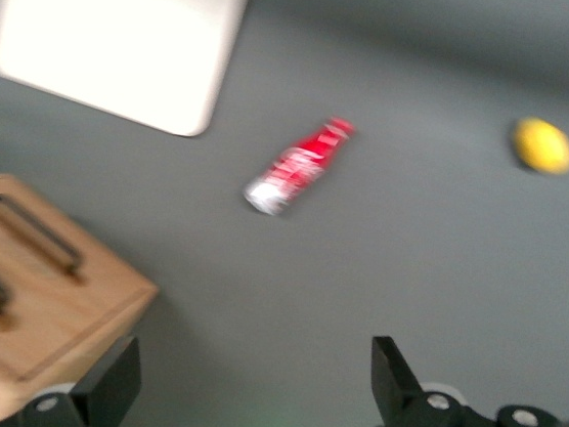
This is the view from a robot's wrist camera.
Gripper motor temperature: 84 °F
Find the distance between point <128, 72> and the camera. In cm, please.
63.6 centimetres

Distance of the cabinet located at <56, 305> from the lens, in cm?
50.7 centimetres

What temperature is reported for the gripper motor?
84 °F

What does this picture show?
A grey surface holds a small red bottle-shaped item, a rounded yellow object, a white flat item with a rounded corner and a wooden box-like piece with dark hardware, with black gripper fingers at the bottom edge.

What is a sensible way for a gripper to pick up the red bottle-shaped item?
Grip it gently across its narrow middle so that it is not crushed.

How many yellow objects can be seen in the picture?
Just one

